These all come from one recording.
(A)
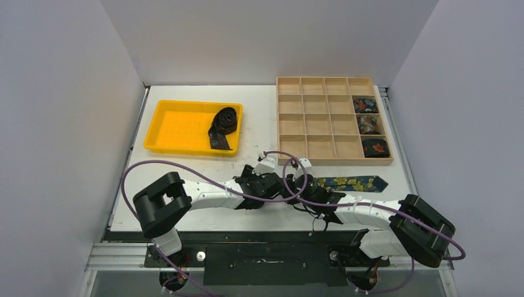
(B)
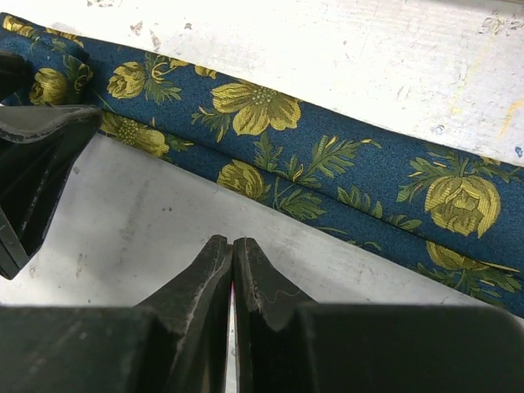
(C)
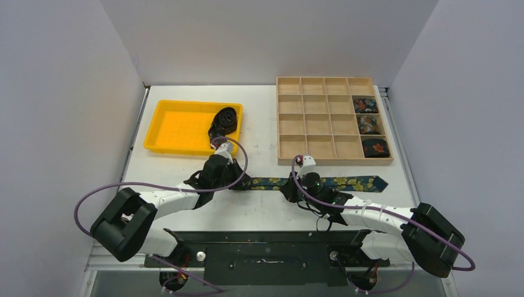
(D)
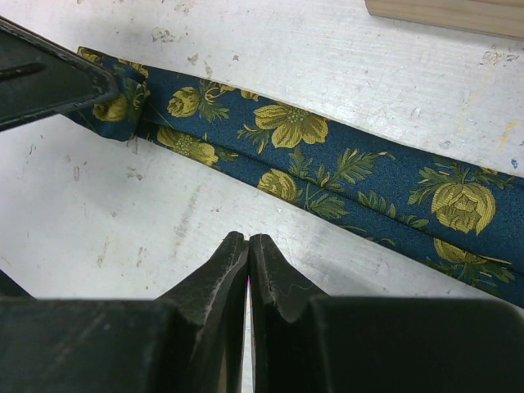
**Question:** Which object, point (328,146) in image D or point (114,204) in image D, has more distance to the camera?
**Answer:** Point (114,204) in image D.

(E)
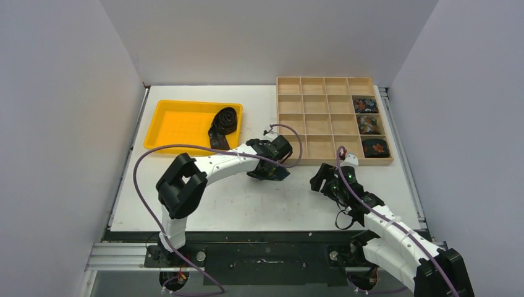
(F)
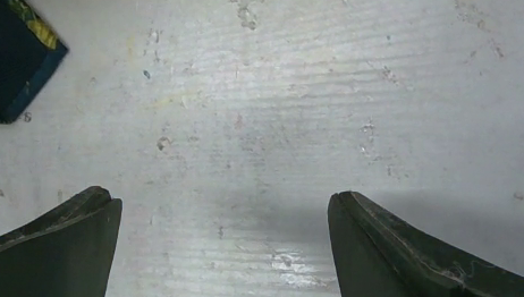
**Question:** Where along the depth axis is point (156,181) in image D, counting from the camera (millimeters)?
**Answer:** About 240 mm.

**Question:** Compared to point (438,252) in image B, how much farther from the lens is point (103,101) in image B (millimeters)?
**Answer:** About 47 mm.

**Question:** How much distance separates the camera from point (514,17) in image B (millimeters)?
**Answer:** About 149 mm.

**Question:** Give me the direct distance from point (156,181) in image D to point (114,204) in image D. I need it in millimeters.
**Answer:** About 41 mm.

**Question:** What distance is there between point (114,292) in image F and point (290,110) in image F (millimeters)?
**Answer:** About 118 mm.

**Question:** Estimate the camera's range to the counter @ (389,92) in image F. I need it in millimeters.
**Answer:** About 180 mm.

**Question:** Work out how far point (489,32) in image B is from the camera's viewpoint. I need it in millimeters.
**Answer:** About 152 mm.

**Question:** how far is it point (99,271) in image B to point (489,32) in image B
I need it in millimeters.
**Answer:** About 217 mm.

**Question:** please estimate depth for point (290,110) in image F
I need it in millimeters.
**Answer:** About 193 mm.

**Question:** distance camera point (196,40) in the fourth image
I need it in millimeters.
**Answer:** About 237 mm.

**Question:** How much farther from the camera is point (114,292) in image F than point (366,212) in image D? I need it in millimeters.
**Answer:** 49 mm.

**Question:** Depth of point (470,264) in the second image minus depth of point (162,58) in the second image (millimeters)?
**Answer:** About -39 mm.

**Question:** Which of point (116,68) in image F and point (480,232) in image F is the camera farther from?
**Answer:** Point (116,68) in image F.

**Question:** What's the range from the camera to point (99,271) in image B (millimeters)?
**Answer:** About 205 mm.

